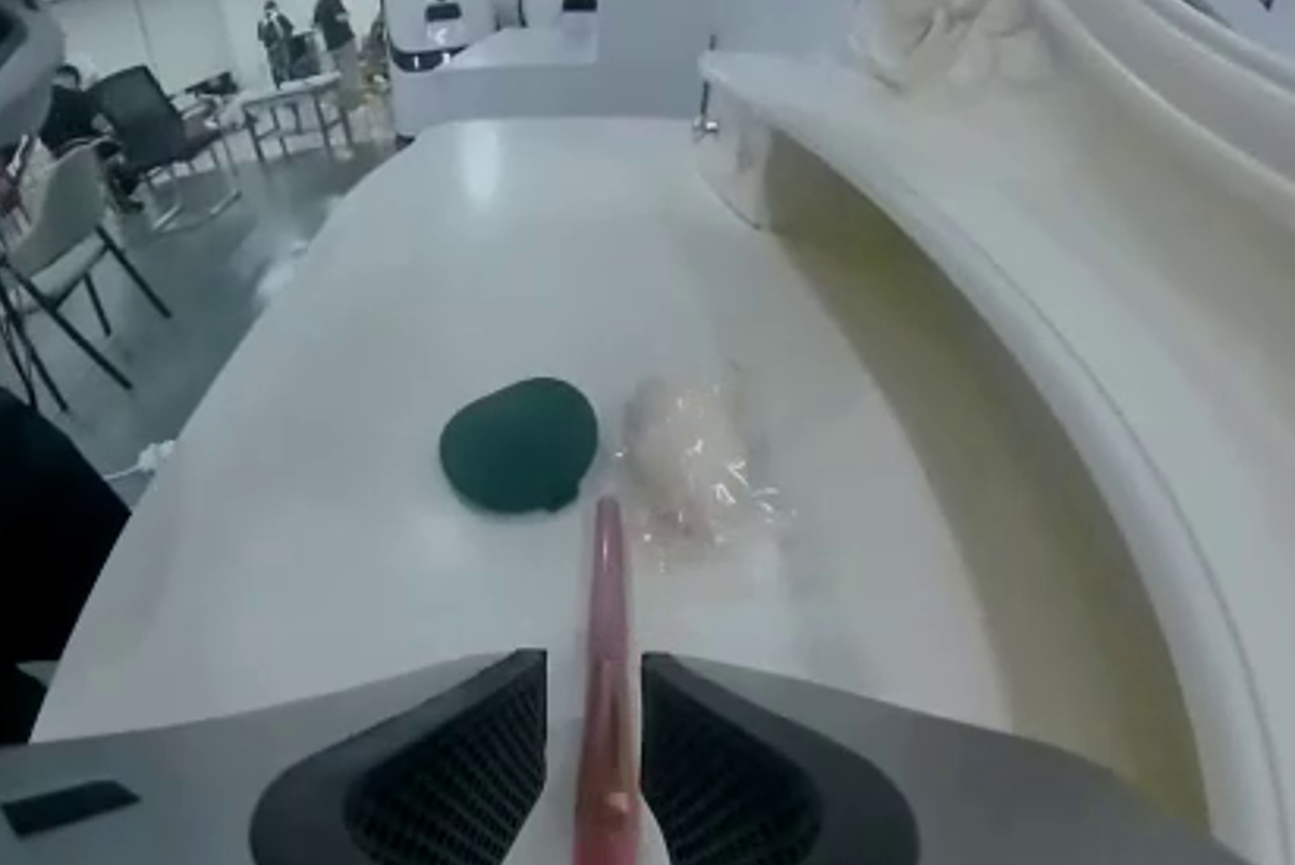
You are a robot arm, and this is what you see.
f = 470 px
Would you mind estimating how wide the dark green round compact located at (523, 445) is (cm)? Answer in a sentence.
In reality, the dark green round compact located at (523, 445) is 5.8 cm wide.
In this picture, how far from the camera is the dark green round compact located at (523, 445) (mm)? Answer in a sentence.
The camera is separated from the dark green round compact located at (523, 445) by 168 mm.
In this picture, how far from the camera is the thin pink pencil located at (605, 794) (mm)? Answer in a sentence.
The z-distance from the camera to the thin pink pencil located at (605, 794) is 101 mm.
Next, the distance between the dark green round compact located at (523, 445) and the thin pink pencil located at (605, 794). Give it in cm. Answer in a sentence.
The segment joining the dark green round compact located at (523, 445) and the thin pink pencil located at (605, 794) has a length of 11.2 cm.
